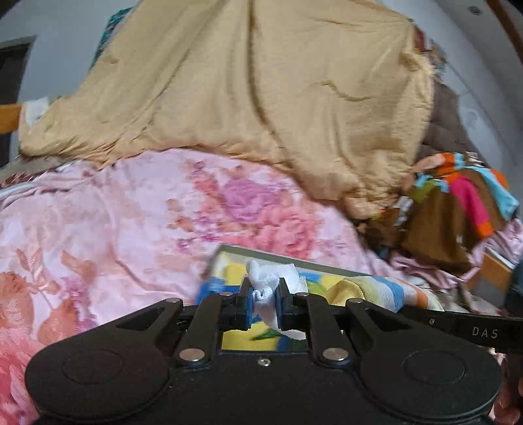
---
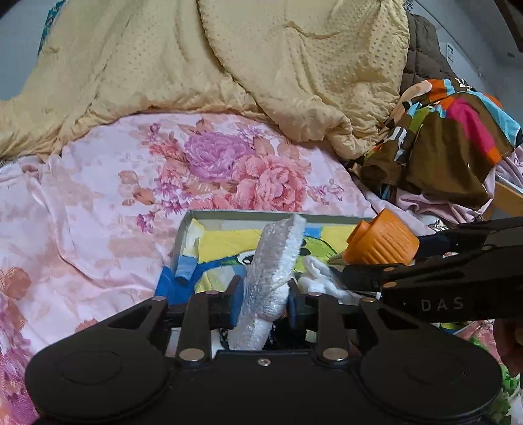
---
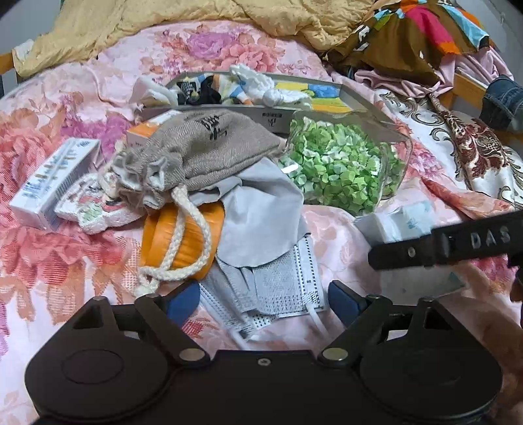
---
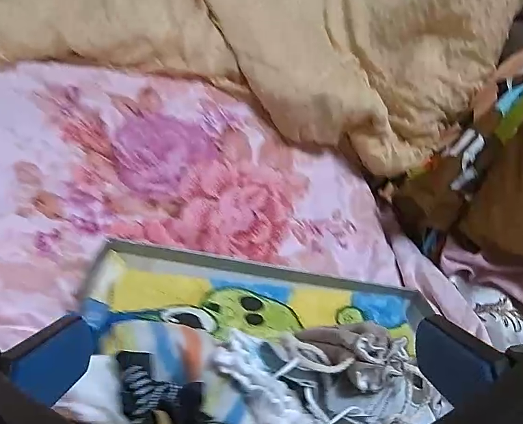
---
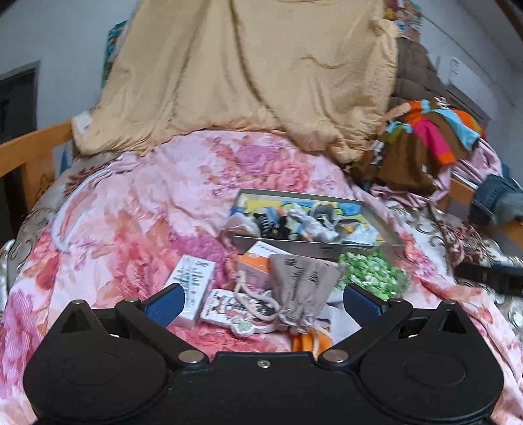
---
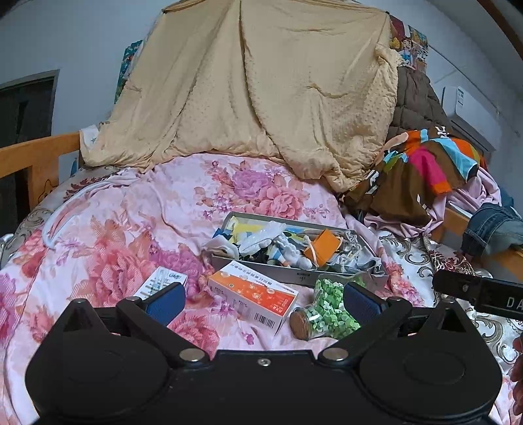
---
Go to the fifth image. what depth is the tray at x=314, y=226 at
44.7 centimeters.
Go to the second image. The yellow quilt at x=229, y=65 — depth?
51.8 centimeters.
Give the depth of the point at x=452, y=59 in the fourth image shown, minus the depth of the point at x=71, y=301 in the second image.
56.1 centimeters.
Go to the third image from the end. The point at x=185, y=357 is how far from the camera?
34.6 centimeters.
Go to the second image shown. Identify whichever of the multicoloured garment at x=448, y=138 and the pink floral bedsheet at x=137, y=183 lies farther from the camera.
The multicoloured garment.
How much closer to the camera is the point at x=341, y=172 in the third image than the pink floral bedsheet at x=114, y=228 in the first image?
10.8 centimeters.
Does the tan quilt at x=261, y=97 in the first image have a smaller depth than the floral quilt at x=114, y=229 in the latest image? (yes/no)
No.
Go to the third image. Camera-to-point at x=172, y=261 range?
11.9 centimeters.
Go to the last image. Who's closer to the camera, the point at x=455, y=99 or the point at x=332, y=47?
The point at x=332, y=47.
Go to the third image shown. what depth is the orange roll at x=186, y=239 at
12.6 centimeters.
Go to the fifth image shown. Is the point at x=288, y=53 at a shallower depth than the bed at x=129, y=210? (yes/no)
No.
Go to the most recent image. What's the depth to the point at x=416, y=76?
77.0 centimeters.
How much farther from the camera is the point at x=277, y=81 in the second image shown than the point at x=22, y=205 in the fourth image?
9.2 centimeters.
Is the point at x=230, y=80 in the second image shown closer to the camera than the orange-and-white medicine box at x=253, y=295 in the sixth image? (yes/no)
No.
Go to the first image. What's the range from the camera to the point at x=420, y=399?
3.6 centimeters.
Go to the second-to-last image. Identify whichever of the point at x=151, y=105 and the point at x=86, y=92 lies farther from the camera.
The point at x=86, y=92.
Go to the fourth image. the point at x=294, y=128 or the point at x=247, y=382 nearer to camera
The point at x=247, y=382.
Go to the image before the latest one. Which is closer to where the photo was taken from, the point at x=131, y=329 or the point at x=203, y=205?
The point at x=131, y=329.
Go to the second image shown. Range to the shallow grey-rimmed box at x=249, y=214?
35.0 centimeters.
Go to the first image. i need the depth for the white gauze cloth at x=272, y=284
13.6 centimeters.
